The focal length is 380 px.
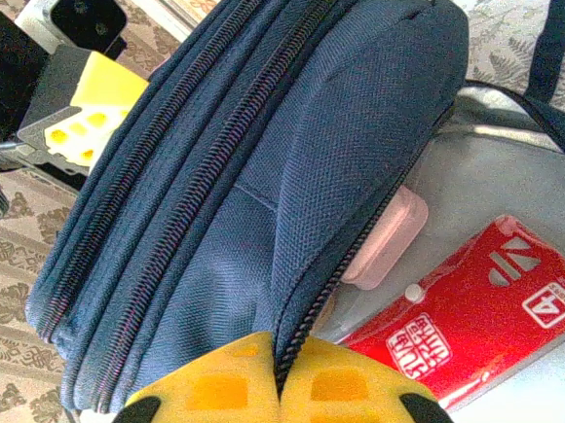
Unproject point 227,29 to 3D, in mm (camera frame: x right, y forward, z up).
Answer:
(-19, 131, 64)

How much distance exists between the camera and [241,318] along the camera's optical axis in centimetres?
11.6

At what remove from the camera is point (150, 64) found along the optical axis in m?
0.74

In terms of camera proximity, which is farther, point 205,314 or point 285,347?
point 205,314

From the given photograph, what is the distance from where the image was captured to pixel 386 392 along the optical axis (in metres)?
0.06

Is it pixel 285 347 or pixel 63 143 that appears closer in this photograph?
pixel 285 347

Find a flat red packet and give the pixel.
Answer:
(467, 315)

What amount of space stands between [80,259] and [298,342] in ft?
0.30

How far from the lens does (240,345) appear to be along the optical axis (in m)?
0.08

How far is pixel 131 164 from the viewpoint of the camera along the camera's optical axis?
13.1 centimetres

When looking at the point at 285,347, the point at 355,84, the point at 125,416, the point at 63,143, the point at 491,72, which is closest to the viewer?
the point at 125,416

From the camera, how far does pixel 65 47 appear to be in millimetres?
203

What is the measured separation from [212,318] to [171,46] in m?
0.78

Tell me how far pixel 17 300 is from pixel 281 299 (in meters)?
0.69

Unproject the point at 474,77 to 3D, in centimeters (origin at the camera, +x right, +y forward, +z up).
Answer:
(18.8, 37.2, 13.2)

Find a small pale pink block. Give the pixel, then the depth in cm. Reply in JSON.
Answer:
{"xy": [389, 236], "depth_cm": 25.6}

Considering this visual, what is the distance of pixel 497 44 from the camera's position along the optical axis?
1.217ft

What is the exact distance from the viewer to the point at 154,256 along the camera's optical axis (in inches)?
4.63

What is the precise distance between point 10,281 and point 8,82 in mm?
530
